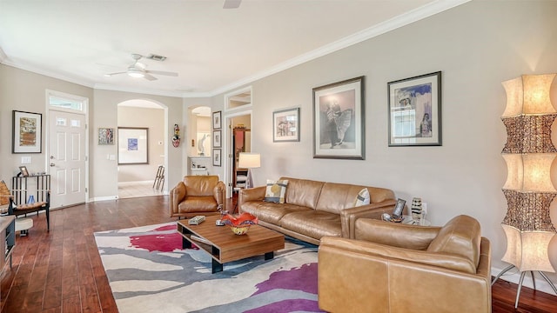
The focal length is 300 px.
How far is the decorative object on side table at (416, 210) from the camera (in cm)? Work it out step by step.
Edge pixels: (417, 197), (416, 221)
True size ≈ 25.8 cm
Apparent size = √((417 − 416)² + (221 − 197)²) = 24 px
Distance from the camera = focal length × true size ÷ apparent size = 300 × 25.8 ÷ 24 = 322.5 cm
